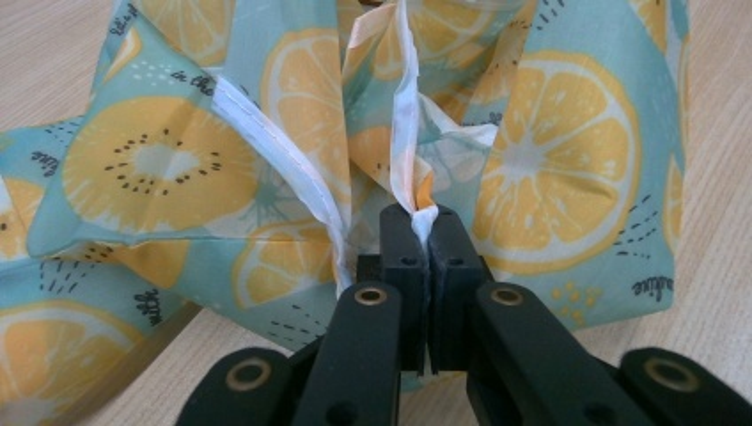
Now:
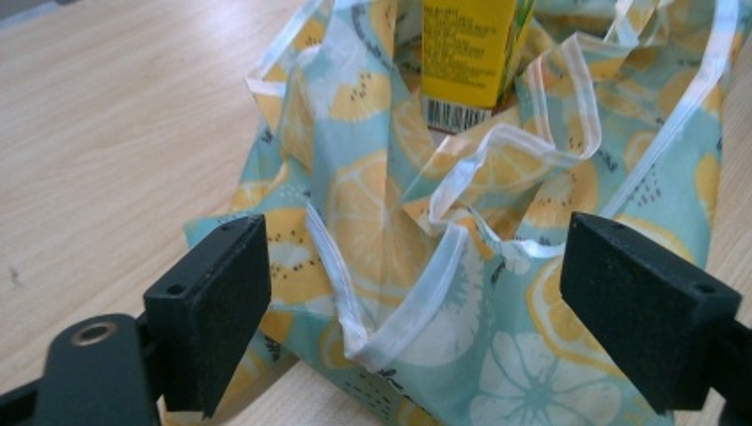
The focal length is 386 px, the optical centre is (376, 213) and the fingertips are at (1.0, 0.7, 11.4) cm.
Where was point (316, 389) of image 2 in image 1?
[218, 350]
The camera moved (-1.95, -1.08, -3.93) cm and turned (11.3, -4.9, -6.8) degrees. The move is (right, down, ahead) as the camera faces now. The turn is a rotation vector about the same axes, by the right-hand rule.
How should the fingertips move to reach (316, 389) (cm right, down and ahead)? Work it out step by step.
Same point in image 1: (218, 350)
Lens distortion: small
Without the rotation = (218, 350) rotated by (-11.3, 4.9, 6.8) degrees = (223, 417)
Disparity in x = 223 − 316 = -93 px
Pixels from centre = 223 − 376 = -153 px
Depth = (focal length × move right − pixels from centre × move ahead) ÷ disparity = (386 × (-1.95) − (-153) × (-3.93)) ÷ (-93) = (-752.7 − 601.29) ÷ (-93) = -1353.99 ÷ (-93) = 14.6 cm
Right of the camera = (x − centre x) × depth ÷ focal length = (316 − 376) × 14.6 ÷ 386 = -2.3 cm
Down from the camera = (y − centre y) × depth ÷ focal length = (389 − 213) × 14.6 ÷ 386 = 6.7 cm
Offset = (right, down, depth) − fingertips = (-2.3, 6.7, 14.6) − (1.0, 0.7, 11.4) = (-3.3, 6.0, 3.2) cm
Between the fingers? no
